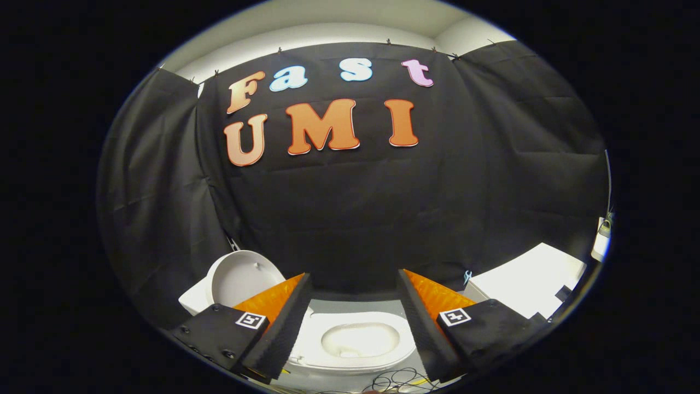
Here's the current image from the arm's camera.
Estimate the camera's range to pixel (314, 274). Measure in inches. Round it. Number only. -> 47
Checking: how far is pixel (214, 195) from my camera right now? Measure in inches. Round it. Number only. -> 38
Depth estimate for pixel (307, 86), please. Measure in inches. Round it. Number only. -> 32
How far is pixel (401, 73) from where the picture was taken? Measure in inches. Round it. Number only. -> 31
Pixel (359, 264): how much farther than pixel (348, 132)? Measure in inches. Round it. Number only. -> 9
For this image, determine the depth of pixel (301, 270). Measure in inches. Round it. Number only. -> 46
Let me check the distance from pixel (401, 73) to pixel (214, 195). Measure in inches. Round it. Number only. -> 62
